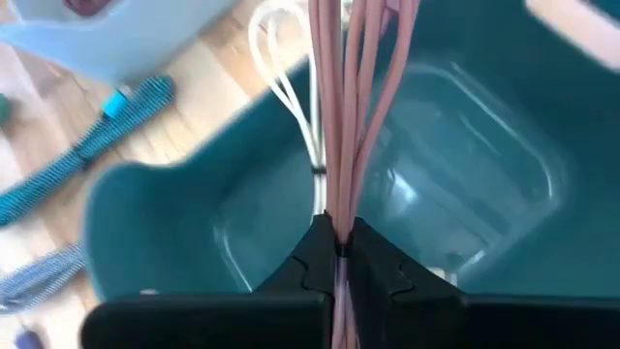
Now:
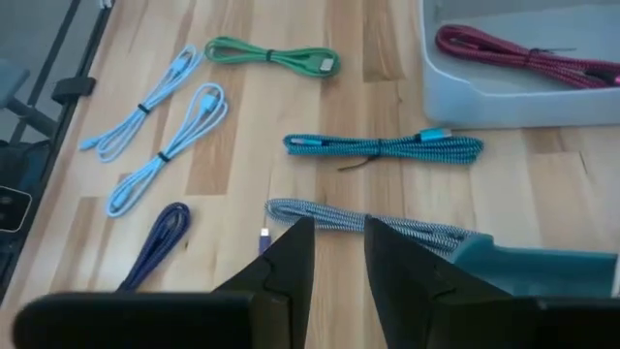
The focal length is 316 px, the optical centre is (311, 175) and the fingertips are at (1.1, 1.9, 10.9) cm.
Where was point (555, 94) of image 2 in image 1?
out of view
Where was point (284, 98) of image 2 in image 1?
out of view
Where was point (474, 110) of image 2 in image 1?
[114, 45]
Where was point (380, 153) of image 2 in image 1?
[85, 157]
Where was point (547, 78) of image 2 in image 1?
out of view
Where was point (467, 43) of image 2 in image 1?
out of view
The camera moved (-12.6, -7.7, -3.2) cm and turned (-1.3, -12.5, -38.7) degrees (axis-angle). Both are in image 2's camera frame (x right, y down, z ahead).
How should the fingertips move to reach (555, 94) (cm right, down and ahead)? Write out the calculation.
Same point in image 1: out of view, so can't triangulate
Depth ≈ 20.8 cm
Right of the camera ≈ 16.3 cm
Down from the camera ≈ -5.4 cm
Offset = (right, down, depth) − fingertips = (16.3, -5.4, 20.8) − (1.1, 1.9, 10.9) = (15.2, -7.3, 9.9) cm
Would closing now pinch that exact spot? no
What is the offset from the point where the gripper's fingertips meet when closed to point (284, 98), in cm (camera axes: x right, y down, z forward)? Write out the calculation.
Same point in image 1: out of view, so can't triangulate
Depth ≈ 32.5 cm
Right of the camera = (x − centre x) × depth / focal length = (284 − 311) × 32.5 / 316 = -2.8 cm
Down from the camera = (y − centre y) × depth / focal length = (98 − 175) × 32.5 / 316 = -7.9 cm
Offset = (right, down, depth) − fingertips = (-2.8, -7.9, 32.5) − (1.1, 1.9, 10.9) = (-3.9, -9.8, 21.6) cm
Would closing now pinch that exact spot? no
